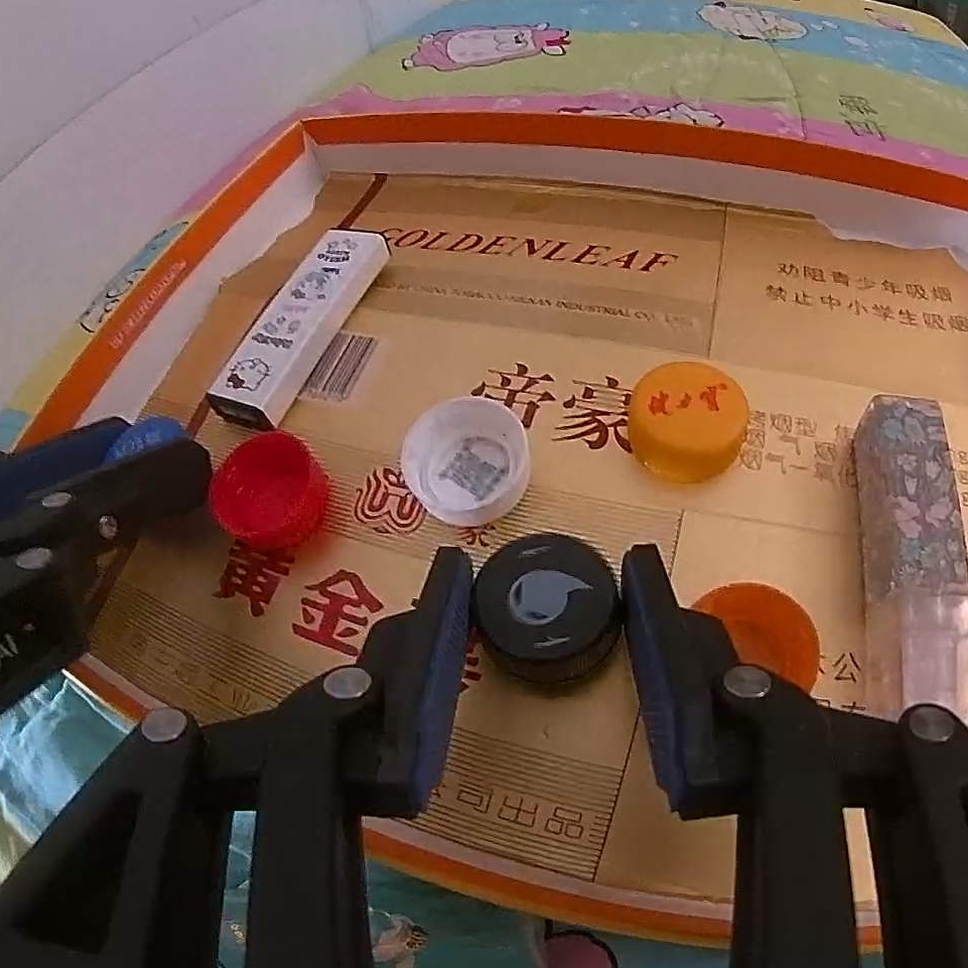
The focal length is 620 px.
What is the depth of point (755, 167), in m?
0.210
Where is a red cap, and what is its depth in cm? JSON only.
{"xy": [269, 490], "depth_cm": 15.1}
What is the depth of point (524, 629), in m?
0.112
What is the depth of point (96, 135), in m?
0.226
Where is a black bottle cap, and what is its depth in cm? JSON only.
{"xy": [549, 608], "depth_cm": 11.4}
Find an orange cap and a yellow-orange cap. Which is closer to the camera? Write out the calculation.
Orange cap: pixel (761, 634), depth ≈ 11.9 cm
Yellow-orange cap: pixel (687, 419), depth ≈ 14.7 cm
Depths: 11.9 < 14.7
Closer to the camera: orange cap
